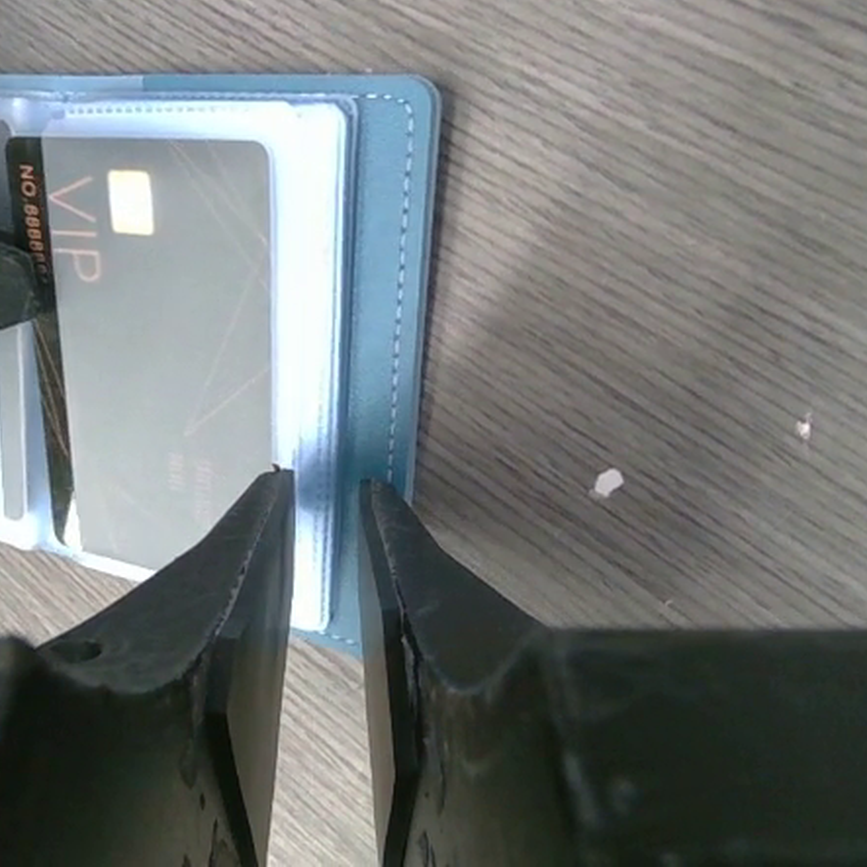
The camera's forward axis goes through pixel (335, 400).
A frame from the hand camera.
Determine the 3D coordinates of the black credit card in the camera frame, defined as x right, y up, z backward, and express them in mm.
-35, 34, -154
